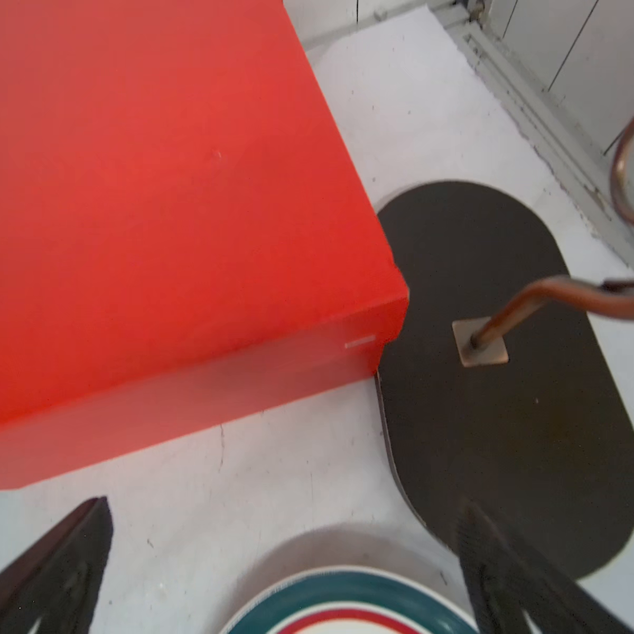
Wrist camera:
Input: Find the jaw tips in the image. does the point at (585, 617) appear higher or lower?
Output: Lower.
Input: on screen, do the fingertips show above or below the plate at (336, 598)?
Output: Above.
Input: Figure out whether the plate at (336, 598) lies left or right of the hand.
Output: Right.
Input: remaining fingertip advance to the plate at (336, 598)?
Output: 1.4 inches.
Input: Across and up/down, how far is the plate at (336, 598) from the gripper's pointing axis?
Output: Right 1.0 inches, down 4.2 inches.
